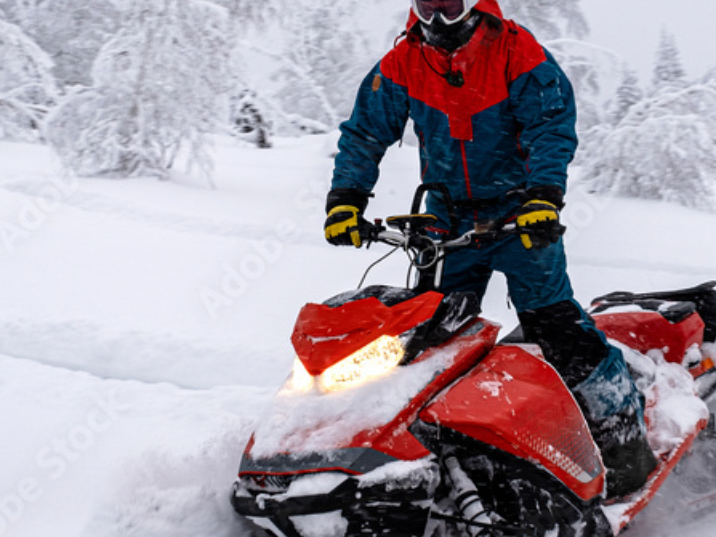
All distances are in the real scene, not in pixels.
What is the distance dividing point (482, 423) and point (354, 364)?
17.3 inches

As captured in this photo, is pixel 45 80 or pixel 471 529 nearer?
pixel 471 529

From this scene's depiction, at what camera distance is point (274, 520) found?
2707 millimetres

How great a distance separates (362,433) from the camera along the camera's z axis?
104 inches

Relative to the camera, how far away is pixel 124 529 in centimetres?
301

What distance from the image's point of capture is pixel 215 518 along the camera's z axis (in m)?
3.16

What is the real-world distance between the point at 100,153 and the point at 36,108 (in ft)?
7.65

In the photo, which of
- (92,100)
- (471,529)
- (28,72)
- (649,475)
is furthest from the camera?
(92,100)

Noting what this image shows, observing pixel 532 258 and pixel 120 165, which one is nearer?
pixel 532 258

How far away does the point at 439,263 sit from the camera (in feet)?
10.4

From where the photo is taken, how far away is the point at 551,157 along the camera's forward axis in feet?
9.62

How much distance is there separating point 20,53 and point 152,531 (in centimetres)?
656

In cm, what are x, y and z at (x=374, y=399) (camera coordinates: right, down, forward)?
(5, 40, 273)

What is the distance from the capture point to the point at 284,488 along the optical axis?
267 centimetres

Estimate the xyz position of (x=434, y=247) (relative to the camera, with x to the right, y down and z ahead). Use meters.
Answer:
(0.27, -0.07, 2.99)

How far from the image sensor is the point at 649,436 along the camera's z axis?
3434 millimetres

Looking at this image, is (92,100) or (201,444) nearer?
(201,444)

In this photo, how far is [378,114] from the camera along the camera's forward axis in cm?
330

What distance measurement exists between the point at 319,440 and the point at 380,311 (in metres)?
0.45

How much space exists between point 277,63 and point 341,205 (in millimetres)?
9727

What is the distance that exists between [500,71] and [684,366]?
5.90ft

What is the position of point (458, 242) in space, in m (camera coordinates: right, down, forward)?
(0.34, -0.09, 2.90)

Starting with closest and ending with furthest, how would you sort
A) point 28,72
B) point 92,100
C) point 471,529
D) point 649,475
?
1. point 471,529
2. point 649,475
3. point 28,72
4. point 92,100
